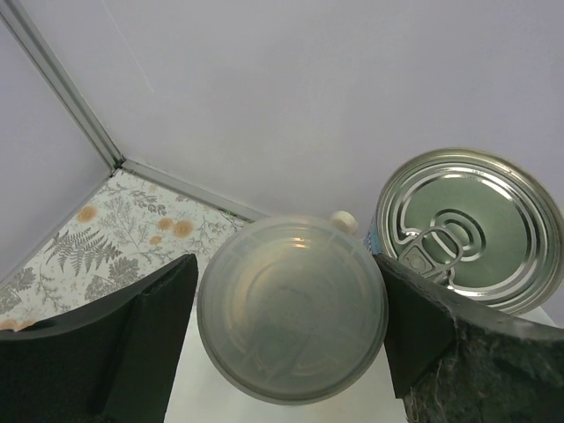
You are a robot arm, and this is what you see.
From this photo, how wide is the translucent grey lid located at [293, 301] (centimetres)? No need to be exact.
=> approximately 6 cm
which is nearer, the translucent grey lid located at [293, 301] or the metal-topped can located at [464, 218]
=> the translucent grey lid
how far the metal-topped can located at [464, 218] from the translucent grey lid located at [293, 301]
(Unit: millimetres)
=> approximately 105 mm
